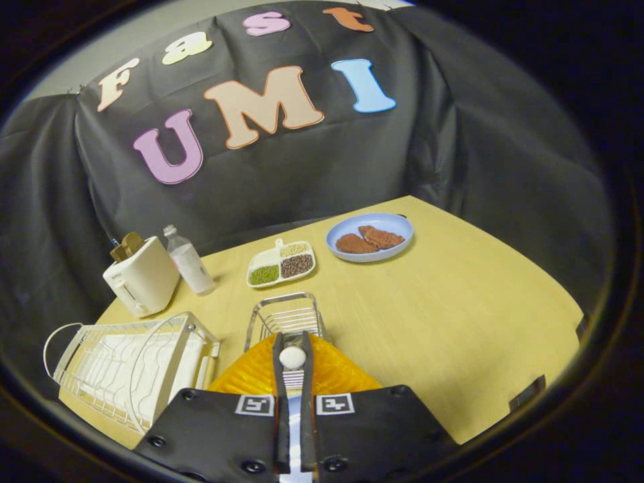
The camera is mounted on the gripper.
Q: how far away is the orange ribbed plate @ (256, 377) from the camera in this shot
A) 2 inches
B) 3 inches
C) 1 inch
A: B
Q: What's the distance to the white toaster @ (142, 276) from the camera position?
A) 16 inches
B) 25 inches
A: A
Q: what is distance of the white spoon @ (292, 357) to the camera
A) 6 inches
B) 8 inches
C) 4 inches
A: C
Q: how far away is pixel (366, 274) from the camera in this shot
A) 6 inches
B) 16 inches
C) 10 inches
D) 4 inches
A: B
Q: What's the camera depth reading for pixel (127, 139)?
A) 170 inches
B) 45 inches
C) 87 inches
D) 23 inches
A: D
